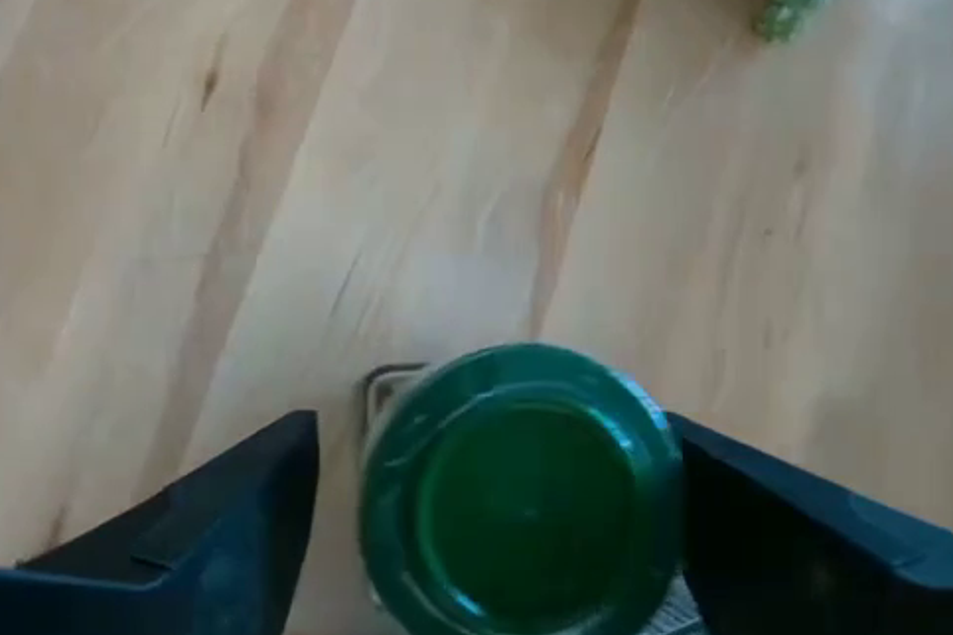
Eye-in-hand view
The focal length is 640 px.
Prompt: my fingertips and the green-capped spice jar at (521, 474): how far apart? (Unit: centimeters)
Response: Distance is 2.4 cm.

